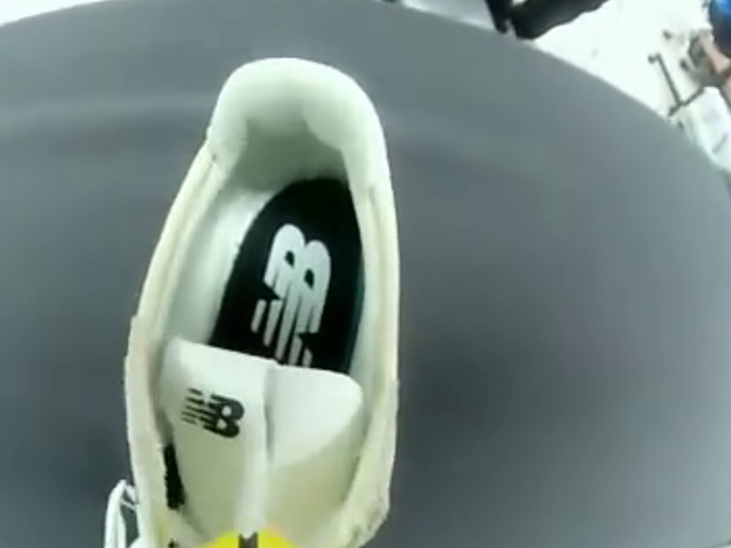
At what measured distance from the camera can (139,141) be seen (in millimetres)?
214

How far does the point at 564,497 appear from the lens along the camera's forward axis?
212 mm

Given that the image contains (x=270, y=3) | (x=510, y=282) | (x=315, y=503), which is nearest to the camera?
(x=315, y=503)

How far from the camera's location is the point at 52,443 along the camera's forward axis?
16.2cm

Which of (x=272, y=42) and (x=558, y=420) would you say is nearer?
(x=558, y=420)

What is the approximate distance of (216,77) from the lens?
0.771ft

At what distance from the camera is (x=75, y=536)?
152 mm

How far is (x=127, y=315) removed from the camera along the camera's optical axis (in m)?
0.188

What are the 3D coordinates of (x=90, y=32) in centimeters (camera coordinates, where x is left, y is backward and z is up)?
(17.4, -23.3, 18.7)

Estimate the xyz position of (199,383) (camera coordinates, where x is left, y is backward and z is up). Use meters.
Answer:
(0.038, -0.094, -0.025)

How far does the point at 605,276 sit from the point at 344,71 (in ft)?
0.662

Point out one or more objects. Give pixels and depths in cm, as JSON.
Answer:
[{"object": "tongue", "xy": [261, 437], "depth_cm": 9.1}]

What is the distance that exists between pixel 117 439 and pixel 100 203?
12.5 centimetres

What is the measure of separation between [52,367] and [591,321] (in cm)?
30.2

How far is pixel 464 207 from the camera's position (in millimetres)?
241

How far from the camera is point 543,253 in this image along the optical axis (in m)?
0.246

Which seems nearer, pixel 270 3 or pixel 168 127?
pixel 168 127

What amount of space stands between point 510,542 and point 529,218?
182mm
